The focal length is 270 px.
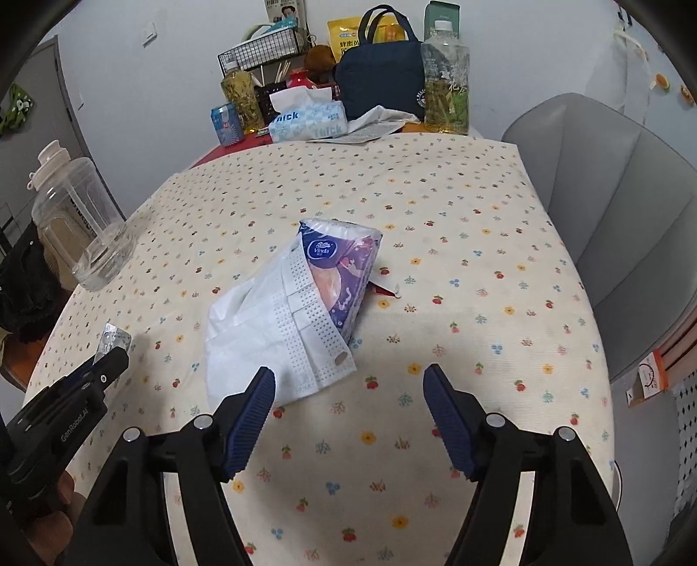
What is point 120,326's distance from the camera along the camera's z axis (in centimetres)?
20.4

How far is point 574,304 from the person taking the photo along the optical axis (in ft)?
0.505

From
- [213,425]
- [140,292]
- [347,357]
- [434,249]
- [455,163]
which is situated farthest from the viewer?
[455,163]

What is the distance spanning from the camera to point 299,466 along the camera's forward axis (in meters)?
0.120

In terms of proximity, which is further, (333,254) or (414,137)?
(414,137)

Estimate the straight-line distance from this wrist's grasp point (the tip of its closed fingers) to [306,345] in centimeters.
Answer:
2.9

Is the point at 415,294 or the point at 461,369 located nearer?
the point at 461,369

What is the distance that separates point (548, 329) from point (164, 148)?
1375 mm

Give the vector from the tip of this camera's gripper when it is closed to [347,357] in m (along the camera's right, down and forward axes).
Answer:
(-0.001, -0.005, 0.011)

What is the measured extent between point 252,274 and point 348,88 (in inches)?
18.40

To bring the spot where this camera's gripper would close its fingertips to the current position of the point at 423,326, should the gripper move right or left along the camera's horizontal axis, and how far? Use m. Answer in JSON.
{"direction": "right", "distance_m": 0.047}

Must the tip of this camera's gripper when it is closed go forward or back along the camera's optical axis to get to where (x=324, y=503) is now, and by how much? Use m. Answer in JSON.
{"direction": "back", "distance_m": 0.023}

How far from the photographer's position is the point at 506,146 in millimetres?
331

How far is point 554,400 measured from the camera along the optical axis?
117 millimetres

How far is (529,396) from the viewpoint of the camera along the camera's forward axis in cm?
12.3

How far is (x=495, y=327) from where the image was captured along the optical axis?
15.5 centimetres

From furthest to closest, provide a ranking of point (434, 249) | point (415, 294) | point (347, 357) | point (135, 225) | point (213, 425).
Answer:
1. point (135, 225)
2. point (434, 249)
3. point (415, 294)
4. point (347, 357)
5. point (213, 425)

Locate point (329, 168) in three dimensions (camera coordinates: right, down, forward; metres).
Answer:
(-0.025, -0.175, 0.328)

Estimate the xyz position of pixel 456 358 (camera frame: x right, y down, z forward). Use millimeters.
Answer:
(65, 36, 147)

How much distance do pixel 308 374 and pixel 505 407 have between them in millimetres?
112

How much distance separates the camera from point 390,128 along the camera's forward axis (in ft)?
1.393

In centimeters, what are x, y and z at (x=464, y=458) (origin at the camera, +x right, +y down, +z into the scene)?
(3.5, 4.8, 6.5)

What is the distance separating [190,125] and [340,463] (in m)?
1.199

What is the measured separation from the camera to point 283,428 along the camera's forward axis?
135 millimetres

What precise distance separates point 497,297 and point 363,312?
97 millimetres

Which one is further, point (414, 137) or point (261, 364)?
point (414, 137)

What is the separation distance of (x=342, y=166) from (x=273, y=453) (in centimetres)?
33.4
